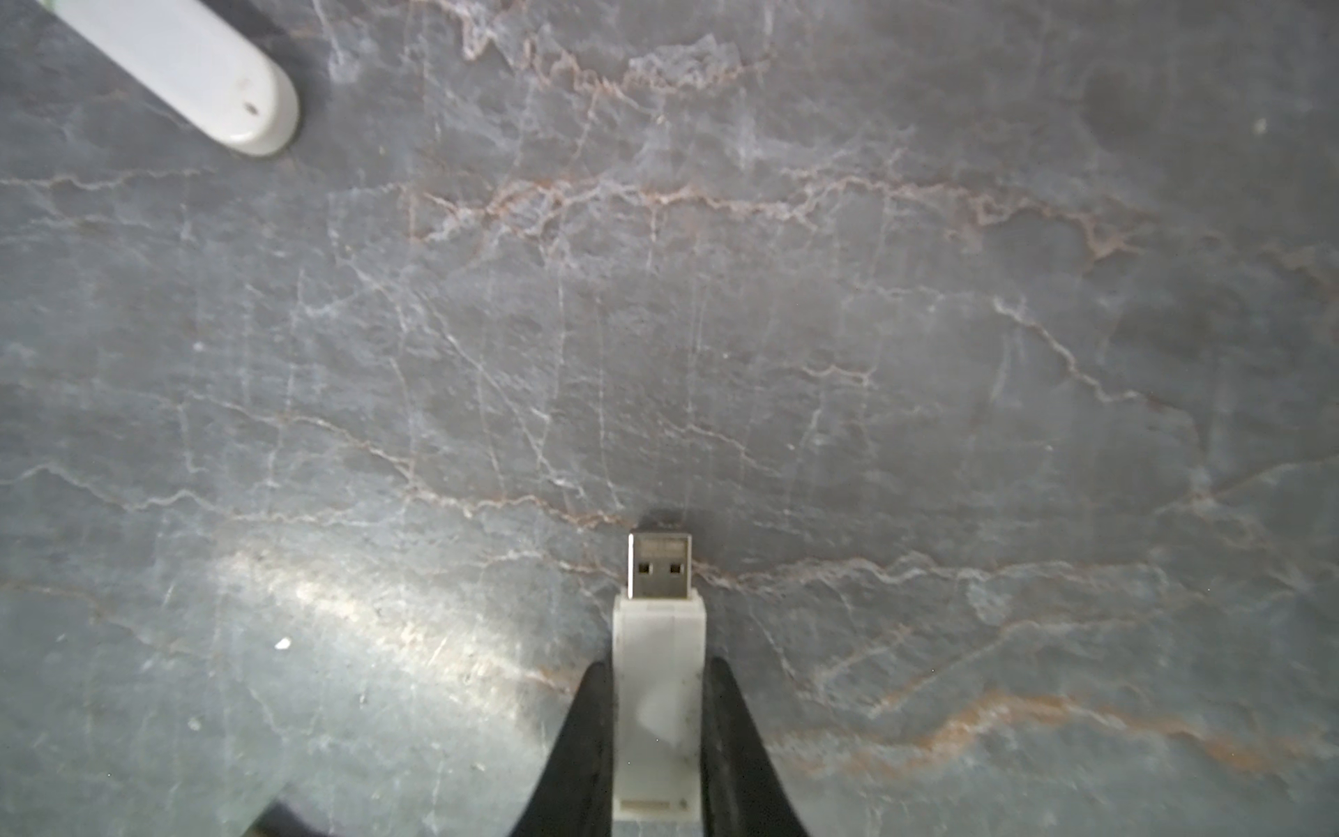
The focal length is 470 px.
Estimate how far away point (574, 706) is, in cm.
7.8
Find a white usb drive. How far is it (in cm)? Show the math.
Pixel: (657, 608)
Opposite edges: (614, 676), (701, 676)
Size in the image = 701 - 614 = 87 px
Actual size ≈ 1.6 cm
Distance from the camera = focal length × actual size / size in the image = 470 × 1.6 / 87 = 8.6 cm
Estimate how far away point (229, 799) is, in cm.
9.9
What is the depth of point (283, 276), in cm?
9.0
